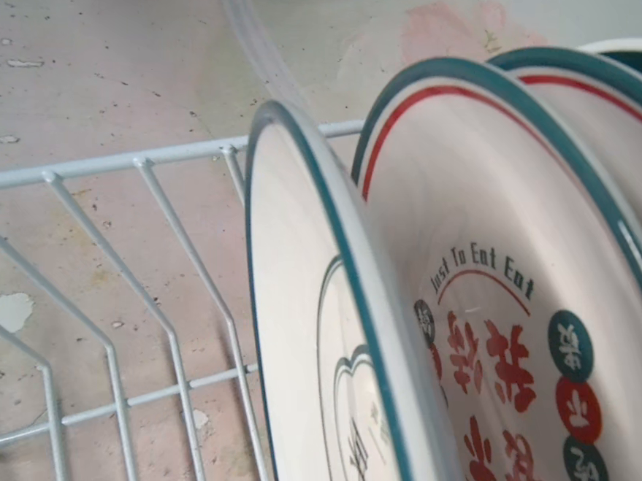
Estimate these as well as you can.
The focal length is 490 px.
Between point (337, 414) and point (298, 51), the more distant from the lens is point (298, 51).
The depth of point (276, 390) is 20.9 cm.
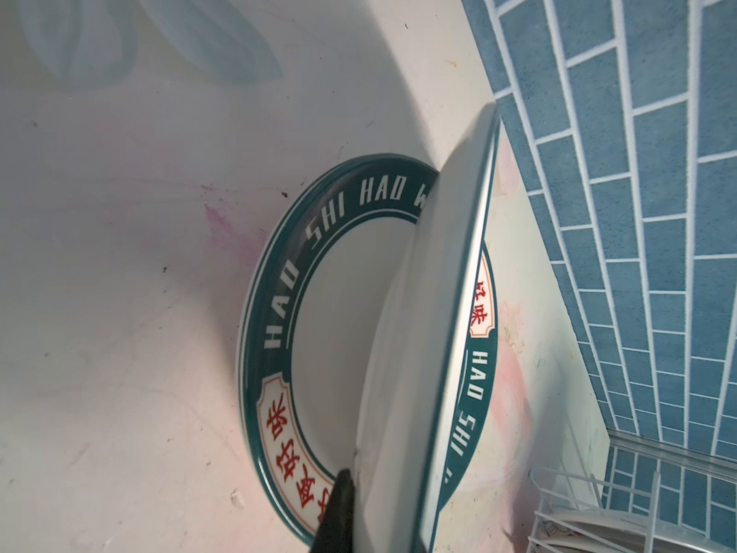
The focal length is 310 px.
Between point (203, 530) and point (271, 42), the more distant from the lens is point (271, 42).
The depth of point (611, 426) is 78.0 cm.
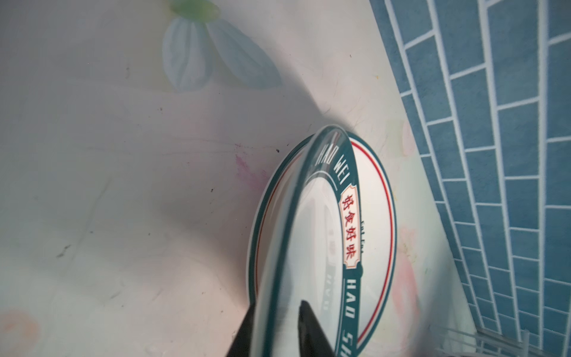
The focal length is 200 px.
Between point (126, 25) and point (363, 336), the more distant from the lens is point (363, 336).
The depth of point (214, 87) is 13.3 cm.
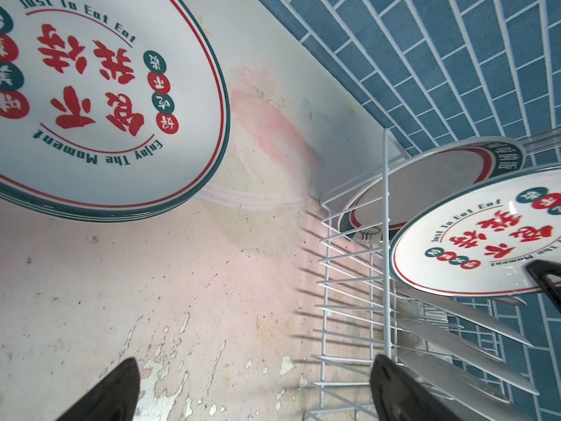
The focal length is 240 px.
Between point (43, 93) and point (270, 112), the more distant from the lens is point (270, 112).
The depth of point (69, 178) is 14.1 cm.
